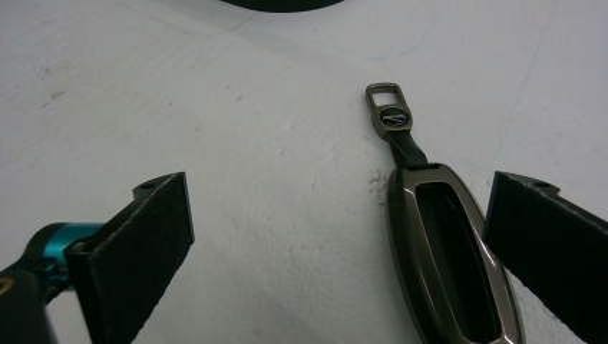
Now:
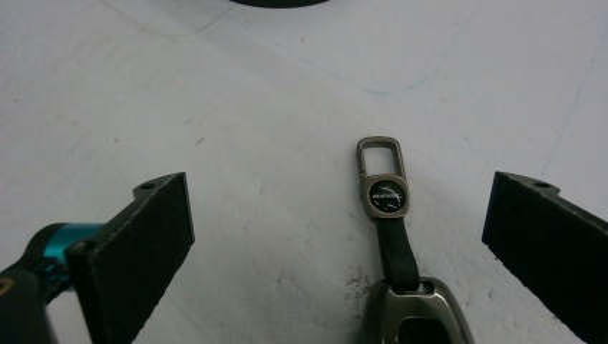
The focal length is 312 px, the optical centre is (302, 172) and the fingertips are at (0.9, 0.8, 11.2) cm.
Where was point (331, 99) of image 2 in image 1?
[342, 65]
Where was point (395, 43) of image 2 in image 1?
[387, 27]
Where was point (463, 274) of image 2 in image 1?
[464, 169]
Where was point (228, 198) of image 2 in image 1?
[266, 133]
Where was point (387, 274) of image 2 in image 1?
[401, 165]
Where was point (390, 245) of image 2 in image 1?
[401, 145]
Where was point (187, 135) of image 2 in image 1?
[228, 96]
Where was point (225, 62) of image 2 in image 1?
[254, 48]
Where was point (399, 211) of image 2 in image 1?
[405, 125]
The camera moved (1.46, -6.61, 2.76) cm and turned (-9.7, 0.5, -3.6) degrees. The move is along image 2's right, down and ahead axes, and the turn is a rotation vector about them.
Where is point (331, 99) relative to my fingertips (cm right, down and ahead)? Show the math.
In image 1: (342, 65)
Lens distortion: small
Without the rotation = (342, 65) rotated by (9.7, -0.5, 3.6) degrees = (351, 5)
Disparity in y = 5 - 99 = -94 px
Pixels from centre = 5 - 172 = -167 px
Depth = (focal length * move down - pixels from centre * move ahead) / disparity = (312 * (-6.61) - (-167) * 2.76) / (-94) = (-2062.32 - (-460.92)) / (-94) = -1601.4 / (-94) = 17.0 cm
Right of the camera = (x - centre x) * depth / focal length = (331 - 302) * 17.0 / 312 = 1.6 cm
Down from the camera = (y - centre y) * depth / focal length = (99 - 172) * 17.0 / 312 = -4.0 cm
Offset = (right, down, depth) - fingertips = (1.6, -4.0, 17.0) - (0.9, 0.8, 11.2) = (0.7, -4.8, 5.8) cm
Between the fingers? no
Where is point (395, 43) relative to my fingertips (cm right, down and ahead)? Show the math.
In image 1: (387, 27)
Lens distortion: small
Without the rotation = (387, 27) rotated by (9.7, -0.5, 3.6) degrees = (404, -36)
Disparity in y = -36 - 43 = -79 px
Pixels from centre = -36 - 172 = -208 px
Depth = (focal length * move down - pixels from centre * move ahead) / disparity = (312 * (-6.61) - (-208) * 2.76) / (-79) = (-2062.32 - (-574.08)) / (-79) = -1488.24 / (-79) = 18.8 cm
Right of the camera = (x - centre x) * depth / focal length = (395 - 302) * 18.8 / 312 = 5.6 cm
Down from the camera = (y - centre y) * depth / focal length = (43 - 172) * 18.8 / 312 = -7.8 cm
Offset = (right, down, depth) - fingertips = (5.6, -7.8, 18.8) - (0.9, 0.8, 11.2) = (4.7, -8.6, 7.6) cm
Between the fingers? no
